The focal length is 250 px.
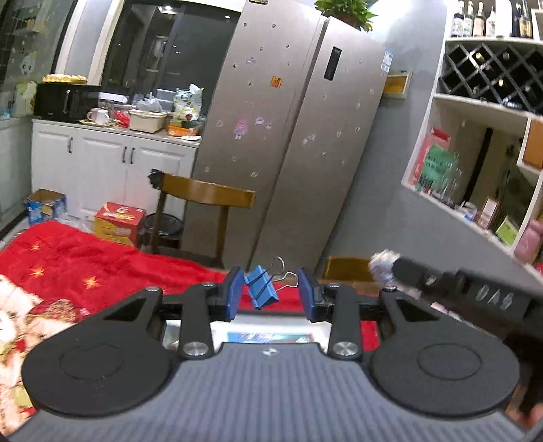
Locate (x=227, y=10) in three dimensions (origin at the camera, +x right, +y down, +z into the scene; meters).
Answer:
(-0.360, -1.672, 1.574)

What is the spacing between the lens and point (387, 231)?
1277 mm

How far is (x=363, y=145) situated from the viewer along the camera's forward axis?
4.763 feet

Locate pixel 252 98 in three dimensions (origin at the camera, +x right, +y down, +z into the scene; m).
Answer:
(-0.098, -0.586, 1.198)

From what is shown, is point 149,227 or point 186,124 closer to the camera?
point 149,227

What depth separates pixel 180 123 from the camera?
65.35 inches

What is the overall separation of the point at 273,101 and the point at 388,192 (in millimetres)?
799

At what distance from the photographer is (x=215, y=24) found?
63.46 inches

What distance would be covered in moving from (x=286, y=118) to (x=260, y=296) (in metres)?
1.27

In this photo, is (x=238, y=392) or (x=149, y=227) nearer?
(x=238, y=392)

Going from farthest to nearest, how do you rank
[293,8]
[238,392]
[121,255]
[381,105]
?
[381,105] → [293,8] → [121,255] → [238,392]

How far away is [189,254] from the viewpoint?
1.28m

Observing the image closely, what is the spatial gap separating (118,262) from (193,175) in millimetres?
928

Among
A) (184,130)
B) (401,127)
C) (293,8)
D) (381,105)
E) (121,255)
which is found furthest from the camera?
(184,130)

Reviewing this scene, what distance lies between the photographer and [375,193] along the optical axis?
4.613ft

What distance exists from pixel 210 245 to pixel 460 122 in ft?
5.39

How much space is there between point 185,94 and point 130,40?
0.82m

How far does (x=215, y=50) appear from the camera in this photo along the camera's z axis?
5.594 ft

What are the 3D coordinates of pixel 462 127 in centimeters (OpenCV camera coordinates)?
(111.3, -50.6, 111.2)

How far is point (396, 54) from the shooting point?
1312 mm

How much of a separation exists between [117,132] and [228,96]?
0.84 meters

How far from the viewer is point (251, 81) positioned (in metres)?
1.16

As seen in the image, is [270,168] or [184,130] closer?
[270,168]
